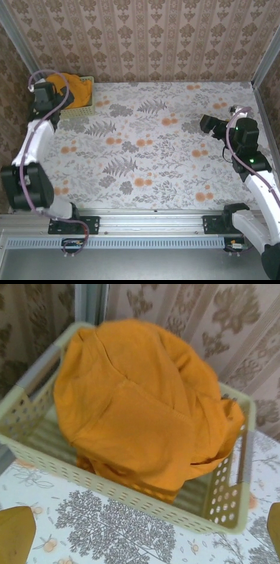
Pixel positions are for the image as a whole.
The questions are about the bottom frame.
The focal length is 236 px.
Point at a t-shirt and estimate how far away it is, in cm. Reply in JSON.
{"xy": [138, 404], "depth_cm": 27.9}
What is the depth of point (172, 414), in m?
0.280
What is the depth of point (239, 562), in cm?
31.2
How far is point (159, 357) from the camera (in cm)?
29.1
